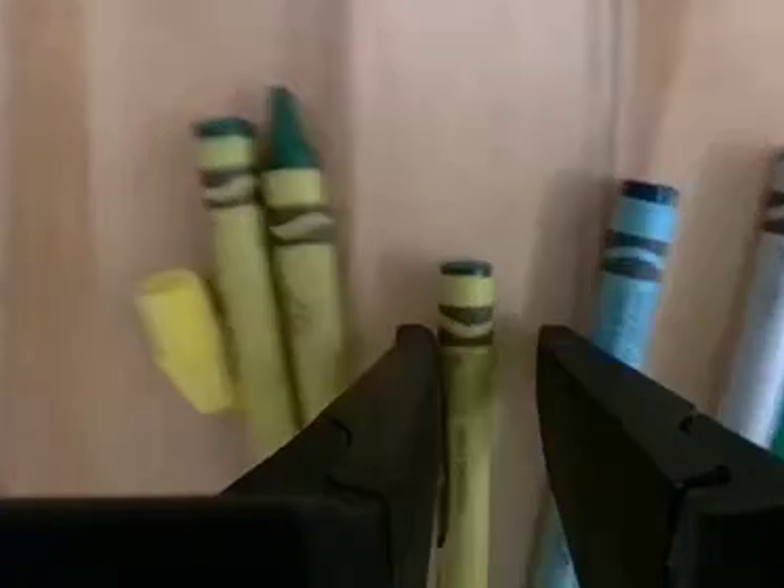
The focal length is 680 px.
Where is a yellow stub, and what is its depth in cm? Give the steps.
Position in the image: (175, 307)
Opposite edges: (164, 271), (209, 413)
Size in pixels = √((209 - 164)² + (413 - 271)²) = 149 px
Actual size ≈ 2.4 cm
Distance = focal length · actual size / size in pixels = 680 · 2.4 / 149 = 11.0 cm
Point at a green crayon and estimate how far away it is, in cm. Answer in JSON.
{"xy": [291, 181], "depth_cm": 10.4}
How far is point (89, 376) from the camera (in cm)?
11.3
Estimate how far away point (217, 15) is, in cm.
10.6
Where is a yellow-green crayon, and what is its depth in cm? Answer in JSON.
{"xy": [225, 135], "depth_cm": 10.3}
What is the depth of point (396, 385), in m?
0.08
